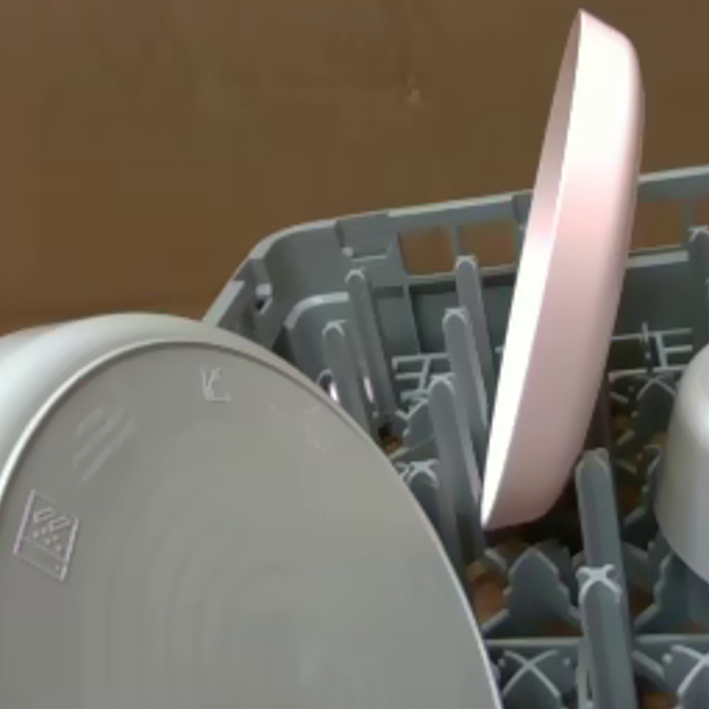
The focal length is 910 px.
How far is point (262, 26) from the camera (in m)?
0.597
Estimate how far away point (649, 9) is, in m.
0.537
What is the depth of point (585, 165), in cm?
24.2
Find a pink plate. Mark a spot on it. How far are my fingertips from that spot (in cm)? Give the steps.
Where the fingertips would meet: pixel (379, 630), depth ≈ 9.5 cm
Pink plate: pixel (585, 196), depth ≈ 24.1 cm
Ahead = object depth − fingertip depth = 24.1 − 9.5 = 14.6 cm
Right of the fingertips ≈ 5.4 cm
Down from the fingertips ≈ -6.2 cm
Straight-line distance = √(ahead² + right² + down²) = √(14.6² + 5.4² + (-6.2)²) = 16.8 cm
